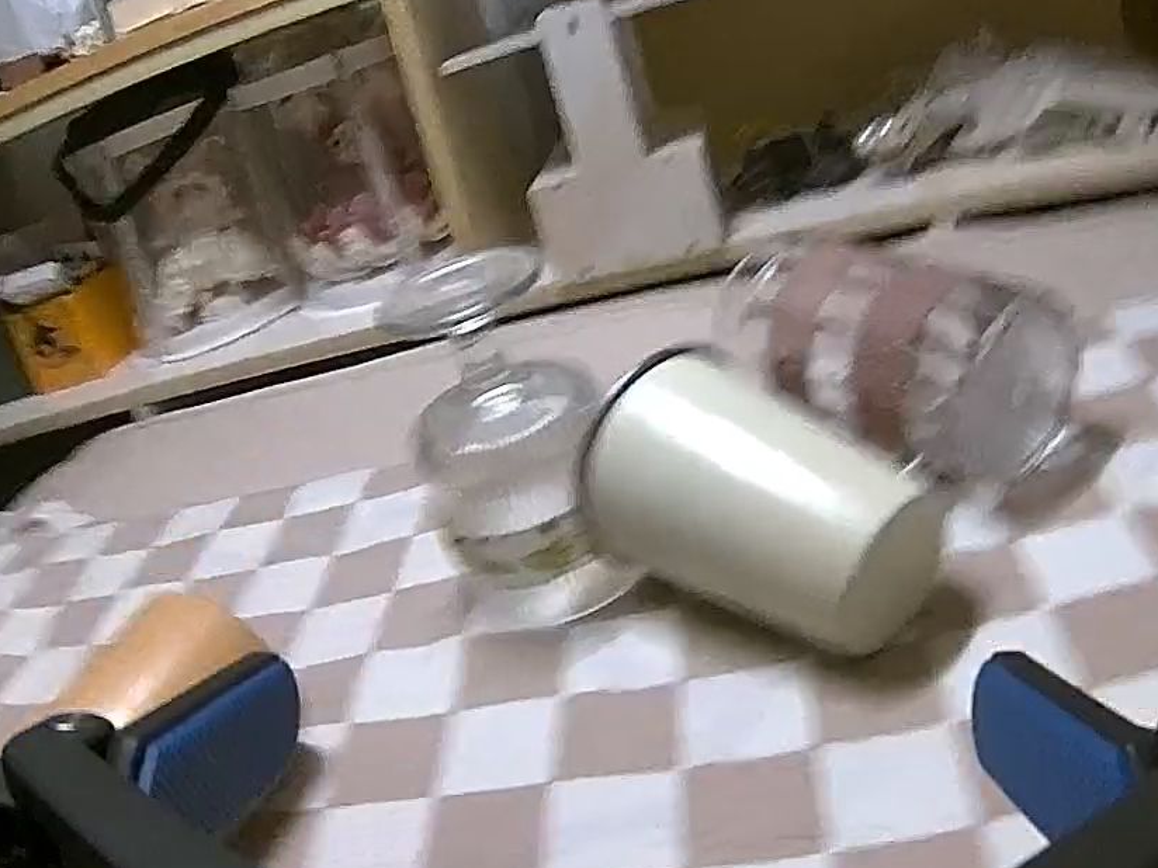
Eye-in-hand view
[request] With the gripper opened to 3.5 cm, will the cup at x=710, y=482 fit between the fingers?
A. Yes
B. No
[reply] B. No
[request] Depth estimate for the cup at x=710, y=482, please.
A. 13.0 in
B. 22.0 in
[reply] A. 13.0 in
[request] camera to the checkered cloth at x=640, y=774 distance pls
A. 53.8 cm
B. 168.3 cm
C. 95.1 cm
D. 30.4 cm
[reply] D. 30.4 cm
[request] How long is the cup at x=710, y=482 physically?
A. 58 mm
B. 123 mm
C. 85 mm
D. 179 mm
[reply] B. 123 mm
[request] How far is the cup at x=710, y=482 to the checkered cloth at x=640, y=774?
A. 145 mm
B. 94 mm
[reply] B. 94 mm
